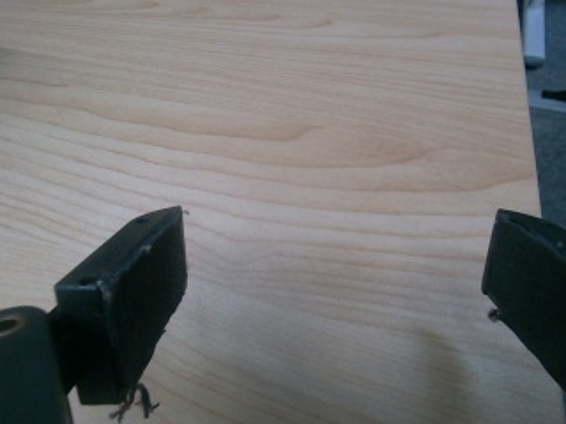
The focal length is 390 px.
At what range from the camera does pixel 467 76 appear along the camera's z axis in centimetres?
19.2

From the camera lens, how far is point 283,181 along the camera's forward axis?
15.5cm

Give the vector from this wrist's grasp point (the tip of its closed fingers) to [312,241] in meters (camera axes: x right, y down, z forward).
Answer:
(-0.002, 0.004, 0.025)

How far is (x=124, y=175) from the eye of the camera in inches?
6.36

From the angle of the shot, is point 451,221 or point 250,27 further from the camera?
point 250,27

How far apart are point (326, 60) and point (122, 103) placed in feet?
0.352

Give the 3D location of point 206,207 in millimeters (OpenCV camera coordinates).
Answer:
(-29, -2, 149)

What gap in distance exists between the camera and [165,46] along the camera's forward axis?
0.224m

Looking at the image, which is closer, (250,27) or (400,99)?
(400,99)

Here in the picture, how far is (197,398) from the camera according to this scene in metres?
0.107

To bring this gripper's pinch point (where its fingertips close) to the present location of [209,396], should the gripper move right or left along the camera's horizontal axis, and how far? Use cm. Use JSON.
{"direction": "left", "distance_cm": 3.3}

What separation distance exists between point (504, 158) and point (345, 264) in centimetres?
8.6

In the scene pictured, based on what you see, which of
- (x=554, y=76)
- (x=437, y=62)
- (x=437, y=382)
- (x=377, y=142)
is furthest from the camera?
(x=554, y=76)

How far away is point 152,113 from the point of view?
0.186 metres

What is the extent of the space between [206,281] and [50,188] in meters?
0.083

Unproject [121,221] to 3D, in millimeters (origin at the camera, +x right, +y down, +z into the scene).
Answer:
(-61, 4, 147)

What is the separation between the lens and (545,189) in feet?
3.475

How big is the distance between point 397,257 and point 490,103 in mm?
101

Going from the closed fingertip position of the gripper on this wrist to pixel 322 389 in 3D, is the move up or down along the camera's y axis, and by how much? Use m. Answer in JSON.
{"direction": "down", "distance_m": 0.043}

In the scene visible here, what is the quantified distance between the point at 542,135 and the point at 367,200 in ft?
4.391

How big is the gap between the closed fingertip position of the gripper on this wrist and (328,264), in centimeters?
2.2

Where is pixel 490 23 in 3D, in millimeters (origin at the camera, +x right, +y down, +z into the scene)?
(124, -112, 222)

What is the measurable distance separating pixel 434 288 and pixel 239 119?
0.370 ft

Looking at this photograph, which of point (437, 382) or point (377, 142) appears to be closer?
point (437, 382)

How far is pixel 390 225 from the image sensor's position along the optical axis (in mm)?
139

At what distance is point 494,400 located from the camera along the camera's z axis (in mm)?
102

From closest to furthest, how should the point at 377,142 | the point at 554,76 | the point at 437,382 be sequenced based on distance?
the point at 437,382, the point at 377,142, the point at 554,76
